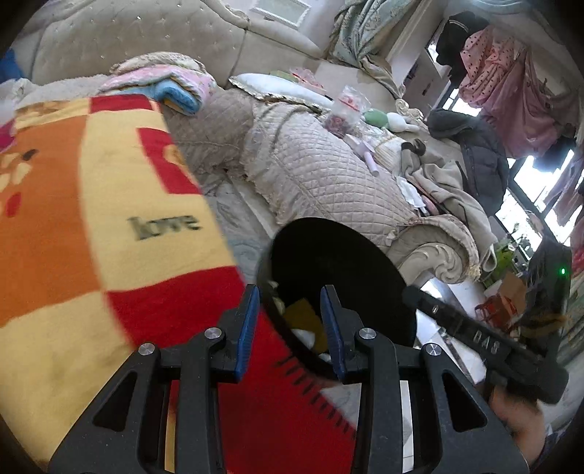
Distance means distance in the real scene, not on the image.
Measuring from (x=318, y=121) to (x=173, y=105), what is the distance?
0.768m

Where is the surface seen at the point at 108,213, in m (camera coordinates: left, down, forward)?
(0.144, -0.020, 0.136)

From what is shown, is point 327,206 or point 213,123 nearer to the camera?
point 327,206

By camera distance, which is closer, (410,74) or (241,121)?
(241,121)

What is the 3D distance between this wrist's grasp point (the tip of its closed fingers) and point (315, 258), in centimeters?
19.3

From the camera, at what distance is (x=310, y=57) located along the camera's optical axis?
146.0cm

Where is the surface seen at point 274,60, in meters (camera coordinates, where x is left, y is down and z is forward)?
(0.108, -1.378, 1.332)

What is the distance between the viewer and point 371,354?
6.7 centimetres

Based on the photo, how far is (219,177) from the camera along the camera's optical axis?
1102 mm

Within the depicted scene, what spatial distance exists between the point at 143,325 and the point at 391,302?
287mm

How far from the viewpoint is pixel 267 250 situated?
211mm

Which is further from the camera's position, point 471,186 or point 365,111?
point 365,111

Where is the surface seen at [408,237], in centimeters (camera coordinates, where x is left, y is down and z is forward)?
(-35.0, -0.3, 58.9)

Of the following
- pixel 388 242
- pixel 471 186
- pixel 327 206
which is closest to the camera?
pixel 388 242

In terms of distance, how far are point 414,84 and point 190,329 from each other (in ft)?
11.563

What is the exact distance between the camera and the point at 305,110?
1.156 metres

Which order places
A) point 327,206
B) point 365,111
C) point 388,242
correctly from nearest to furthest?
point 388,242, point 327,206, point 365,111

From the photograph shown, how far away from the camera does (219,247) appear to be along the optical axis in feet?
0.579

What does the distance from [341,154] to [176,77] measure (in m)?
0.720

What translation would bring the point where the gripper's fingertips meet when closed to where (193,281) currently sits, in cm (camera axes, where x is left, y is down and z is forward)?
(6.4, -0.6, 1.1)

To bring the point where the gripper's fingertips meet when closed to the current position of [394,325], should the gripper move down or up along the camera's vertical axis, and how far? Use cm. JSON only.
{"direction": "down", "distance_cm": 7.6}

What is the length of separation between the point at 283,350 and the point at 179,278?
86 millimetres

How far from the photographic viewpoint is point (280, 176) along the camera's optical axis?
0.934 meters

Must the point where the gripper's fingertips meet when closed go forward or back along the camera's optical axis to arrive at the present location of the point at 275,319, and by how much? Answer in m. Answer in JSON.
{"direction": "forward", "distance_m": 0.038}

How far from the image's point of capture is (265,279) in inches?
7.59

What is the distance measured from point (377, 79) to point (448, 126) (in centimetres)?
63.3

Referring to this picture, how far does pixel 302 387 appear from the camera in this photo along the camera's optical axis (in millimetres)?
123
